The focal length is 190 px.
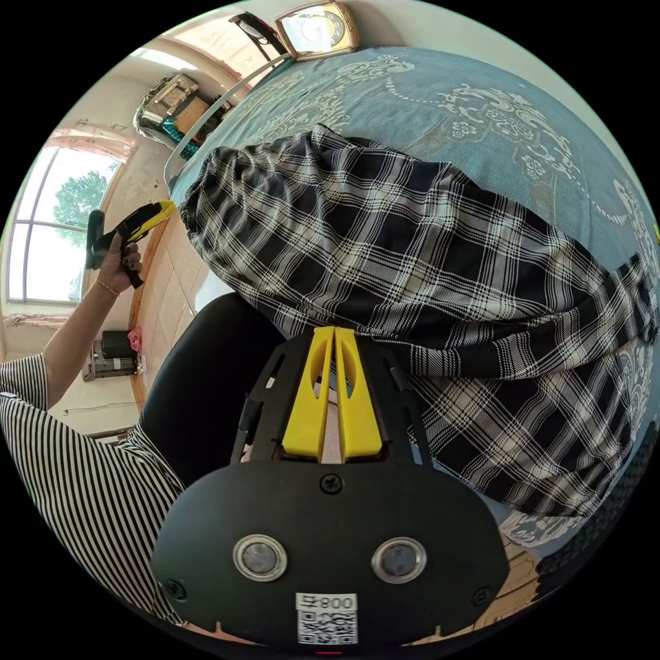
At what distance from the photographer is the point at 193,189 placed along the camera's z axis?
1.077ft

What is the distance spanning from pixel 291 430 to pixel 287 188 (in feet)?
1.067

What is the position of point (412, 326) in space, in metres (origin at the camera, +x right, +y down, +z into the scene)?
(0.075, -0.009, 0.173)

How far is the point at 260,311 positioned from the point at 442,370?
227 mm

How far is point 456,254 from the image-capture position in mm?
159

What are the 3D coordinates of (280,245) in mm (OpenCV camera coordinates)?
(-71, -124, 242)

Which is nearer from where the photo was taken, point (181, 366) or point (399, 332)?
point (399, 332)

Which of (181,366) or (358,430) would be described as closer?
(358,430)

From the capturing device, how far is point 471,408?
0.485ft

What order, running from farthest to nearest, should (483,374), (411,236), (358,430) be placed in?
(411,236) > (483,374) > (358,430)

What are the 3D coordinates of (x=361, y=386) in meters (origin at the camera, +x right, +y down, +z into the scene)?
(0.012, 0.022, 0.081)

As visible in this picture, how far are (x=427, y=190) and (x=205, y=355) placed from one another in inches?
13.98

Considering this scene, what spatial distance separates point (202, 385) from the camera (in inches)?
9.25

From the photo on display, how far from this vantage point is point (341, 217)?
211 mm

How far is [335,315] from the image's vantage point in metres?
0.205

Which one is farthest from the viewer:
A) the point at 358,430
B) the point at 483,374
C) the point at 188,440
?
the point at 188,440

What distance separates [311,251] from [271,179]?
0.191 meters

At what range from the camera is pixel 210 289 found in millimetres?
1212

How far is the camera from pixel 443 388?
160mm

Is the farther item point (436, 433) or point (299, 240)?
point (299, 240)

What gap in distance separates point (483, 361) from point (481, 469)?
116 mm

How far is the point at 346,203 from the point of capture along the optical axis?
209mm

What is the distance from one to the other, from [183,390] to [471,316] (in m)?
0.362
